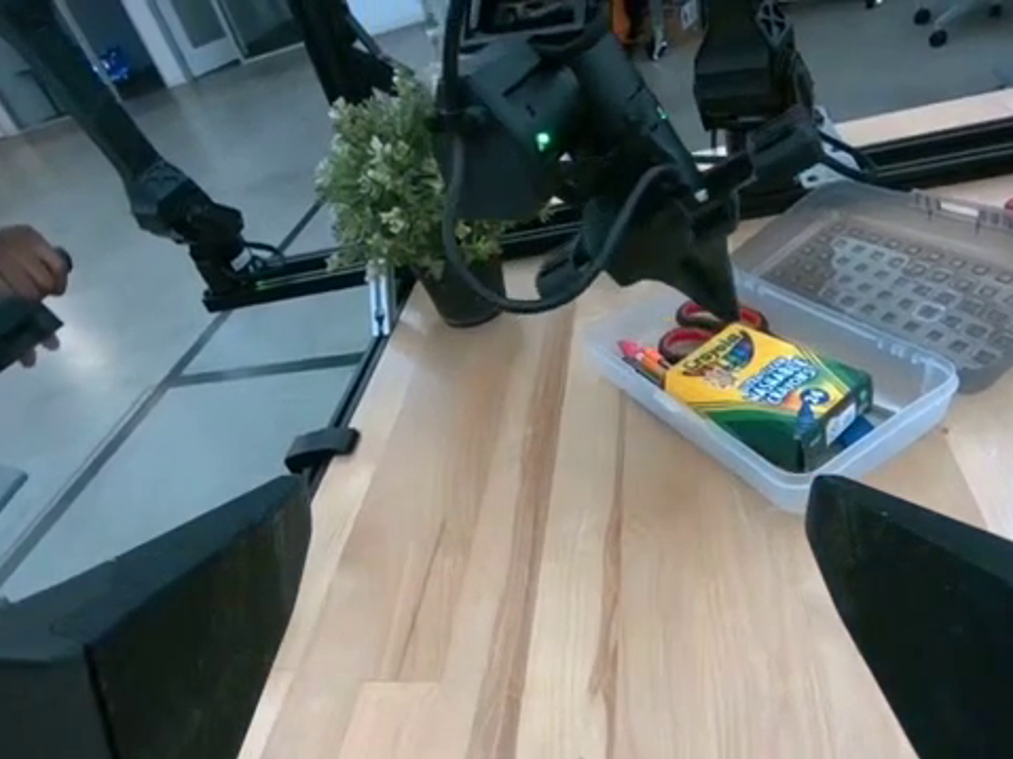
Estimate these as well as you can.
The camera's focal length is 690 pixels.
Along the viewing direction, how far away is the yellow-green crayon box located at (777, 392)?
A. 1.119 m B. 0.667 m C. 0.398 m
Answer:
C. 0.398 m
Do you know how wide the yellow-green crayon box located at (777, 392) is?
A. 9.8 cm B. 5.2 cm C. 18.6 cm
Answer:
A. 9.8 cm
